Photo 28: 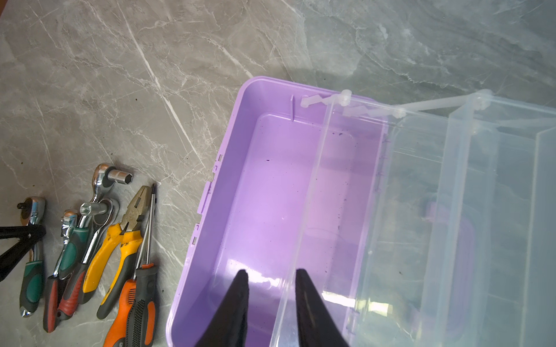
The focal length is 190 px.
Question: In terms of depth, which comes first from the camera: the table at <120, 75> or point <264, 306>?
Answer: Should be point <264, 306>.

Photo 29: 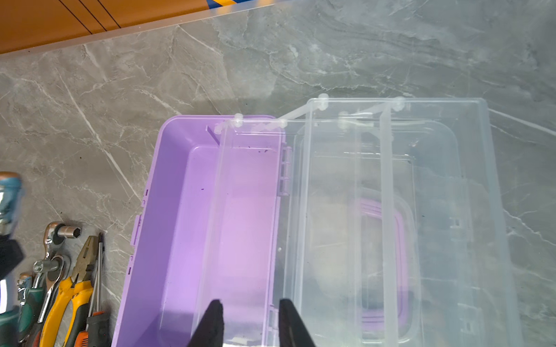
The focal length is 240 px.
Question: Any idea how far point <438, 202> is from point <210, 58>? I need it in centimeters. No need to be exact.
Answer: Roughly 38 centimeters.

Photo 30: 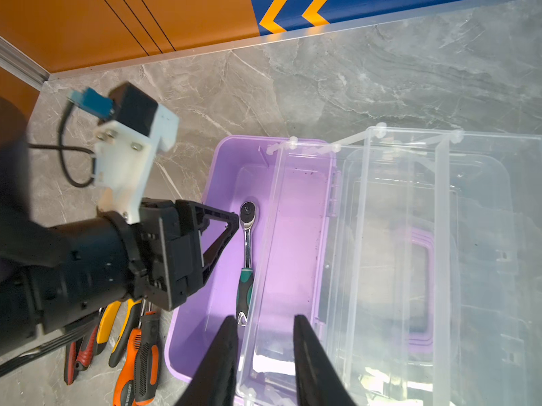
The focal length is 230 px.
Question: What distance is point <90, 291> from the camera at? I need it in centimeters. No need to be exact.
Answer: The depth is 13 centimeters.

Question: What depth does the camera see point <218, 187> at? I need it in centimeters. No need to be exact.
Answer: Point <218, 187> sits about 31 centimeters away.

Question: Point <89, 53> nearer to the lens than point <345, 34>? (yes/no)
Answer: No.

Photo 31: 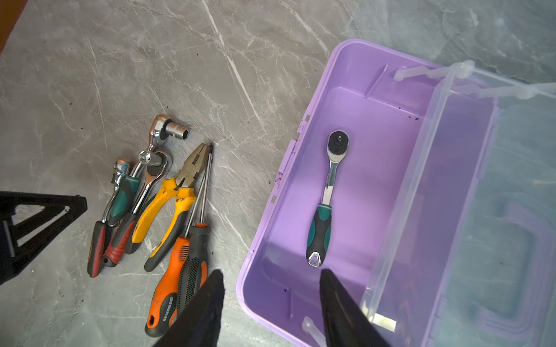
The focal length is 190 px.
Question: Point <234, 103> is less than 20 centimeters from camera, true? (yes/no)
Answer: No.

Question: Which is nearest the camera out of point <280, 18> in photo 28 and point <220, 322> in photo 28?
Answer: Point <220, 322> in photo 28 is closer.

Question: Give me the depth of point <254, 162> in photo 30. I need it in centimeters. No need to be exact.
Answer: 36 centimeters from the camera.

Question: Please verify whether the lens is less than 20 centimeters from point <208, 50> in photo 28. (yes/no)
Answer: No.

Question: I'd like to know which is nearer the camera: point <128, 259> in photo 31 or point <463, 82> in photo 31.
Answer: Closer: point <463, 82> in photo 31

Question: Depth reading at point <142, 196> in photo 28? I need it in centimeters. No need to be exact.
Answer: I'd say 27 centimeters.

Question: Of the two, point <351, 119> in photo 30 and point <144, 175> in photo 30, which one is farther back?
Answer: That's point <351, 119> in photo 30.

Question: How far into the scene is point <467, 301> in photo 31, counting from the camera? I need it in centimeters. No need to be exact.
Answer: I'd say 21 centimeters.

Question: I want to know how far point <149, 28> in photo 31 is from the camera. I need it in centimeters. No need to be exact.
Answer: 32 centimeters, roughly.

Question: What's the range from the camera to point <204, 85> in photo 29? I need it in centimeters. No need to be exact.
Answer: Depth: 38 centimeters.

